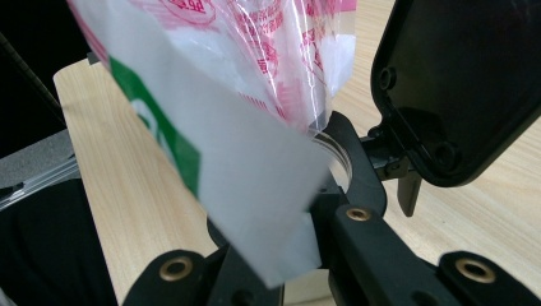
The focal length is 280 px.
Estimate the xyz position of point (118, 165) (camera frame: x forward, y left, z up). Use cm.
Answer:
(26.4, 14.5, -1.1)

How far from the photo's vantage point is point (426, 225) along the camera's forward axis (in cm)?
18.1

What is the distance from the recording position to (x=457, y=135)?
0.089m

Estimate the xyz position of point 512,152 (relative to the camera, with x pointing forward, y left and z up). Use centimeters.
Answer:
(20.8, -18.4, 0.1)

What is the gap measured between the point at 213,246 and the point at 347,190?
4.82 inches

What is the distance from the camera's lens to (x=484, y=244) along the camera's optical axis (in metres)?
0.168

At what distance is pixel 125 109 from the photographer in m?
0.325

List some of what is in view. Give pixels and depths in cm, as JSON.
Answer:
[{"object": "lid", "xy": [459, 82], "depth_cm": 8.7}]

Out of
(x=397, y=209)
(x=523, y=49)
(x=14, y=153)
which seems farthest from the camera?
(x=14, y=153)

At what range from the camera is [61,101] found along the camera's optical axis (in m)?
0.358

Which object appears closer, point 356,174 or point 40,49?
point 356,174

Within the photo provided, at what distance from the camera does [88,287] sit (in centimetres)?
27.7

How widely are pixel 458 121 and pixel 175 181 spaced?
21.1cm

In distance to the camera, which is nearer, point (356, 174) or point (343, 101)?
point (356, 174)

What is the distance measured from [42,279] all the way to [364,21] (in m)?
0.484

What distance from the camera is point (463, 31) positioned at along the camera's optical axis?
85 millimetres

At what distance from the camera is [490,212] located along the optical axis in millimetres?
180

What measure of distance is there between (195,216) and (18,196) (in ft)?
4.524
